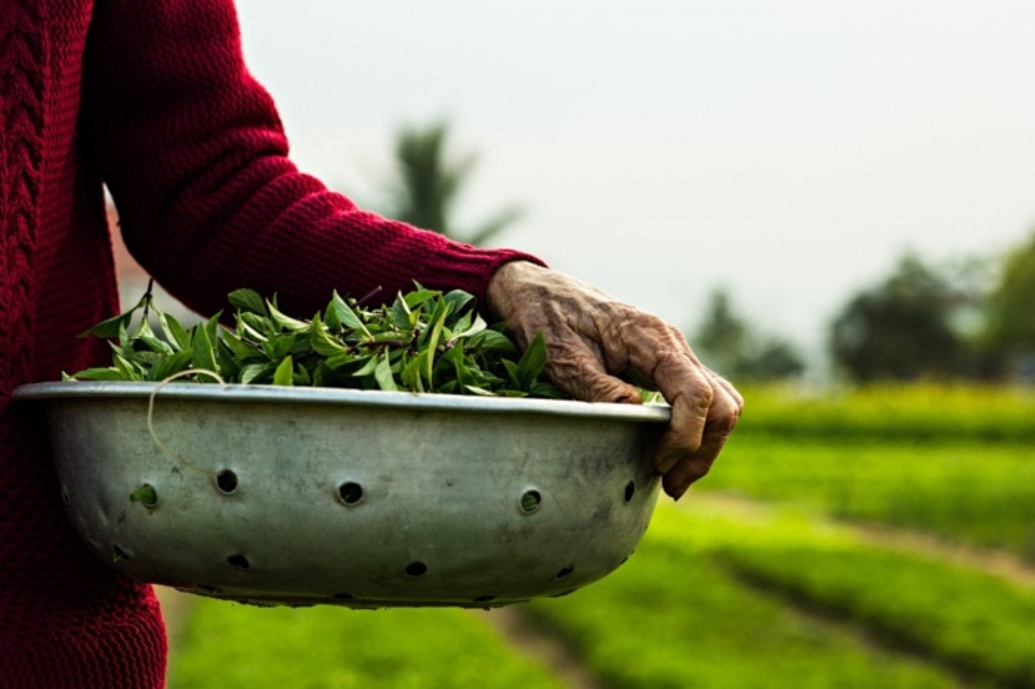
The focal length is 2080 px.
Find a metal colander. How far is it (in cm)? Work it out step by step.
Position in the image: (352, 493)
Endpoints: (59, 475), (654, 501)
Size in the image = √((654 − 59)² + (501 − 475)²) = 596 px
Real size ≈ 35.0 cm
Depth = focal length × real size / size in the image = 2080 × 35.0 / 596 = 122.1 cm
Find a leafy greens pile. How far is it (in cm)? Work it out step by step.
Position in the image: (331, 348)
Endpoints: (83, 334), (544, 352)
Size in the image = √((544 − 83)² + (352 − 334)²) = 461 px
Real size ≈ 29.6 cm
Depth = focal length × real size / size in the image = 2080 × 29.6 / 461 = 133.6 cm
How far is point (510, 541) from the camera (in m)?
1.24
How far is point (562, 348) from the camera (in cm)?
140.0
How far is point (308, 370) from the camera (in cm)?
132.6
